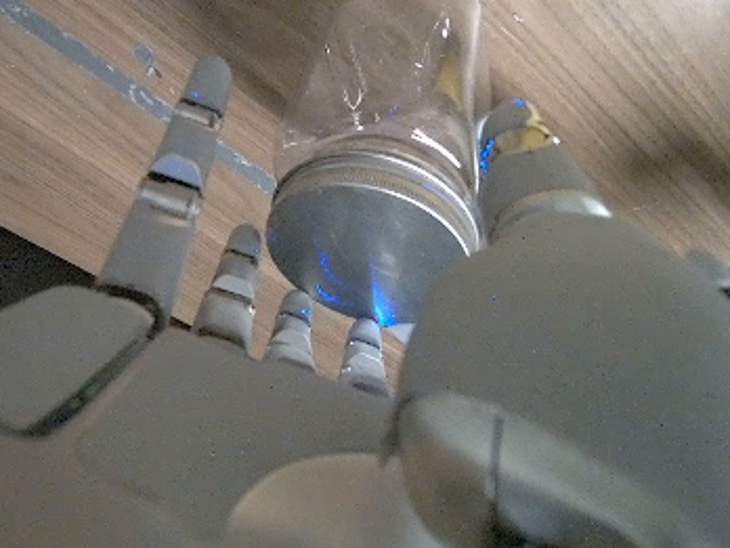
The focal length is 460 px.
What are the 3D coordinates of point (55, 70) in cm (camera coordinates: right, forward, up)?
(-20.3, 27.5, 12.3)

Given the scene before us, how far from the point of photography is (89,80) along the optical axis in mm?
282

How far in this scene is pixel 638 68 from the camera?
277 millimetres

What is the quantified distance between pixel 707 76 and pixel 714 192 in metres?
0.10

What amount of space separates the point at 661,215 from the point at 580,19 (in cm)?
16.9

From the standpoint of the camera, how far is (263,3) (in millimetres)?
248

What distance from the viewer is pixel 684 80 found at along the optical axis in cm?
28.3

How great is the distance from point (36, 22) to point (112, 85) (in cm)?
5.1

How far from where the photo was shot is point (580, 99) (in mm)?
293

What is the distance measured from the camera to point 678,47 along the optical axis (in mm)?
269

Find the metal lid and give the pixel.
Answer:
(372, 240)

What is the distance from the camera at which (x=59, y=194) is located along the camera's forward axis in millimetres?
358

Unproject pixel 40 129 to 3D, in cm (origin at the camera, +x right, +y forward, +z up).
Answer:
(-23.9, 31.0, 9.8)

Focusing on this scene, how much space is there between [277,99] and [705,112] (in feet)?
0.85

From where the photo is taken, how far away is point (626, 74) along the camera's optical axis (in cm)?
28.0
